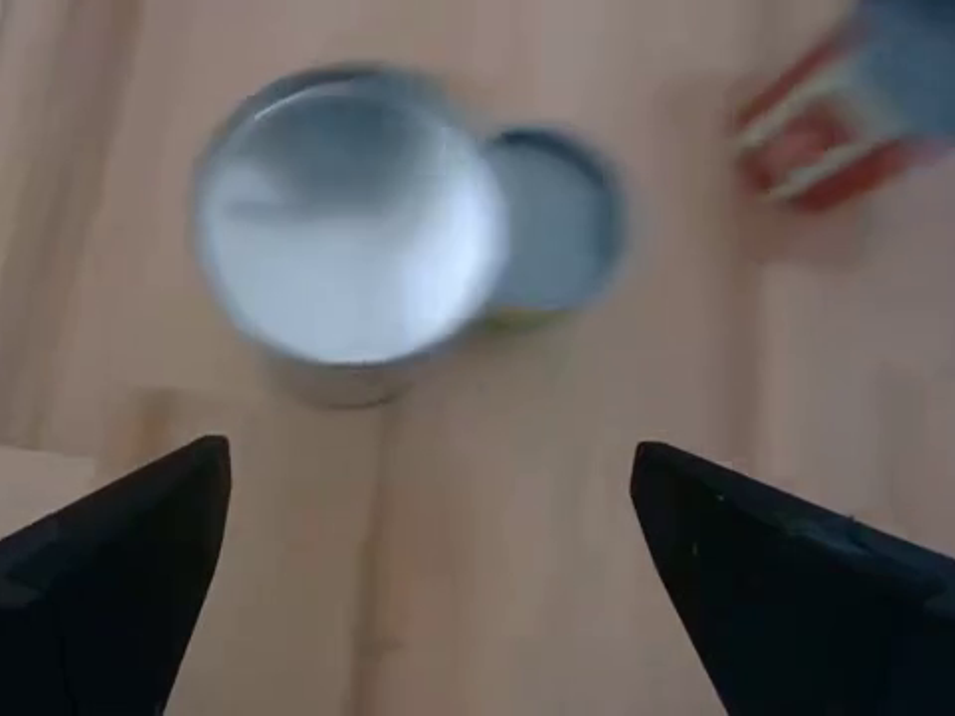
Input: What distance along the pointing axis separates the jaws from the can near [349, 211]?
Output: 4.3 centimetres ahead.
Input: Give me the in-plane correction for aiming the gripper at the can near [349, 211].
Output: About 1.8 centimetres to the left and 3.9 centimetres up.
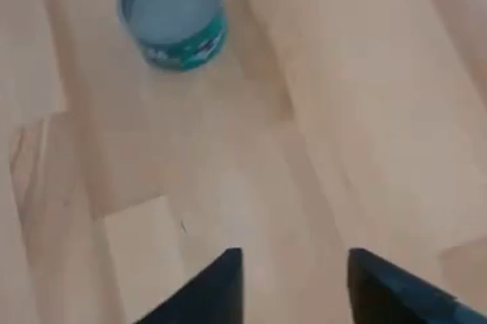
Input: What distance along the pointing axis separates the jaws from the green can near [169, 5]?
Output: 18.3 centimetres ahead.
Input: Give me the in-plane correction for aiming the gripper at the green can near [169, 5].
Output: About 6.6 centimetres to the left and 7.2 centimetres up.
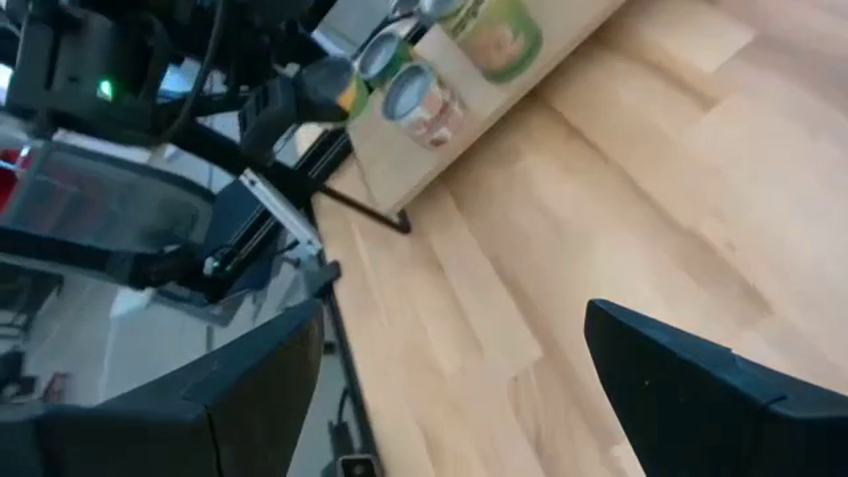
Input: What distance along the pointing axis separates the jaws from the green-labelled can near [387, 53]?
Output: 40.7 centimetres ahead.
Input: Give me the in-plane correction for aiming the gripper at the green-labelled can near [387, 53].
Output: About 4.7 centimetres to the left and 8.4 centimetres up.
